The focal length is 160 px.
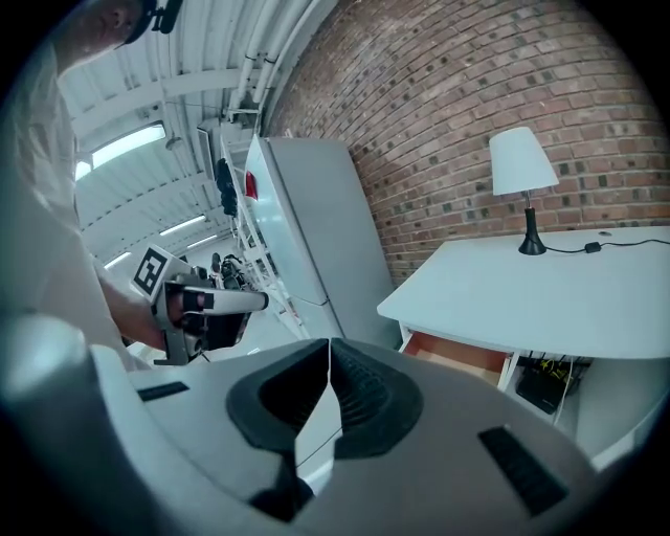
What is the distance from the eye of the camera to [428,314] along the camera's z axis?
0.324 metres

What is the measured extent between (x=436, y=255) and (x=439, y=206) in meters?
0.277

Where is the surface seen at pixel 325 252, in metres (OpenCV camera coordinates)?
(-0.038, -0.053, 0.762)

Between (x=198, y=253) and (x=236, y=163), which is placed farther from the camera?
(x=198, y=253)

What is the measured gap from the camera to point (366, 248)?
92.8cm

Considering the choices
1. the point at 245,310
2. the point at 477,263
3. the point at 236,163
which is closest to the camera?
the point at 245,310

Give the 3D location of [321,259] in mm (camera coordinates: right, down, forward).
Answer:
(-52, -23, 750)

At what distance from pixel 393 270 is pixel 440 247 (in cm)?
44.2

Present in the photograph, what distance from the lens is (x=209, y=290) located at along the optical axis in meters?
0.162

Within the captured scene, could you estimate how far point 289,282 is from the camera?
970mm

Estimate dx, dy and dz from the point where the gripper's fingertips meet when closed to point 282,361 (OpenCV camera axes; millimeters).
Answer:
(-18, -5, -38)

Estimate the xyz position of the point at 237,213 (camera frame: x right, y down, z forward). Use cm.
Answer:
(-105.8, -56.3, 155.3)

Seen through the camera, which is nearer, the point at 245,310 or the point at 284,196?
the point at 245,310

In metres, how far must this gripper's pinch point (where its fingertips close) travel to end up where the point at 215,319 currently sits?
0.184

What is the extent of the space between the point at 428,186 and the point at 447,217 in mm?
180

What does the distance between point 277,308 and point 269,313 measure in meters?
0.755

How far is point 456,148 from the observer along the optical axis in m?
0.495

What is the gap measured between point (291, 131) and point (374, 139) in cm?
104.5

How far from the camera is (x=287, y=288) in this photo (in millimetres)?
1089

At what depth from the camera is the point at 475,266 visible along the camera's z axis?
40.8 centimetres

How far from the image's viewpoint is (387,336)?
1035 millimetres

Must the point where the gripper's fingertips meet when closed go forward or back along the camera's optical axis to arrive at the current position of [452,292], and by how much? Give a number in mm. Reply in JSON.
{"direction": "forward", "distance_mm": 248}

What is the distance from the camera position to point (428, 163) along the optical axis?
628 mm

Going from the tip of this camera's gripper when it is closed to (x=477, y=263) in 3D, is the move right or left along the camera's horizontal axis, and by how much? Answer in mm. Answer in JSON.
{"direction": "right", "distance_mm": 486}

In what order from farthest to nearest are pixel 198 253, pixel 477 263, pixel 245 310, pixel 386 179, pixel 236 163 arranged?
pixel 198 253 > pixel 236 163 > pixel 386 179 > pixel 477 263 > pixel 245 310

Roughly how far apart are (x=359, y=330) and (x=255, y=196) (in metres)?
0.978

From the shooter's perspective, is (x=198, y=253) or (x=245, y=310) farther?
(x=198, y=253)
